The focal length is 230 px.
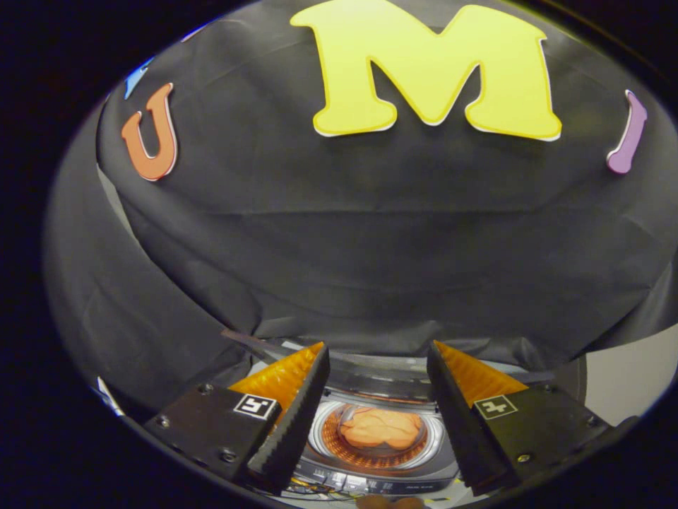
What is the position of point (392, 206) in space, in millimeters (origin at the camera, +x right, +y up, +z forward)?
(96, 103, 404)

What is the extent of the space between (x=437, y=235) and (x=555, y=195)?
0.28m

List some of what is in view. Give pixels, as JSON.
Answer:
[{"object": "washer", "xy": [376, 471]}, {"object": "lid", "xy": [376, 378]}]

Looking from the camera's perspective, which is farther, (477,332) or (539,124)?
(477,332)

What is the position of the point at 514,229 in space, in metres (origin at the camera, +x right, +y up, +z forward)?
(0.359, 0.064, 0.367)

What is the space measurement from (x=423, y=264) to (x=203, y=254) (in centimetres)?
70.3

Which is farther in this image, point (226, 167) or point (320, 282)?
point (320, 282)

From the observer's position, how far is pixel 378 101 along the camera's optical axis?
248 millimetres

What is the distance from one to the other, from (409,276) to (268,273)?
0.44 m

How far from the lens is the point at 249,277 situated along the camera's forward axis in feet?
2.49

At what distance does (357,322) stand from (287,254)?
496mm

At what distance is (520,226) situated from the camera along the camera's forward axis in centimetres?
35.7

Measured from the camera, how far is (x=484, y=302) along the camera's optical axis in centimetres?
60.6

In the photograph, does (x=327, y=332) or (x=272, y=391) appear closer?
(x=272, y=391)

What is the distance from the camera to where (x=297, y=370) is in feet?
0.36

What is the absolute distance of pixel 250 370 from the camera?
109.6 centimetres

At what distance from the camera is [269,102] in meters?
0.28

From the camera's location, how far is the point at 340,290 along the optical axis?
2.337 feet
